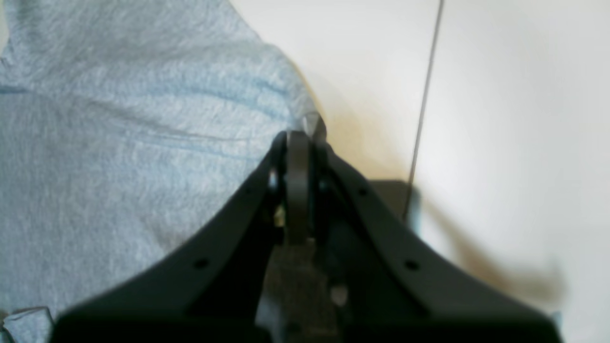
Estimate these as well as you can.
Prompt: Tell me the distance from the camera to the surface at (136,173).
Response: 139mm

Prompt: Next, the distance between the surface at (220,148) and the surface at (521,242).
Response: 140mm

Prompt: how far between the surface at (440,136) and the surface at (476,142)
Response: 15mm

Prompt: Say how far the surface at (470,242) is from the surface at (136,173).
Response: 167mm

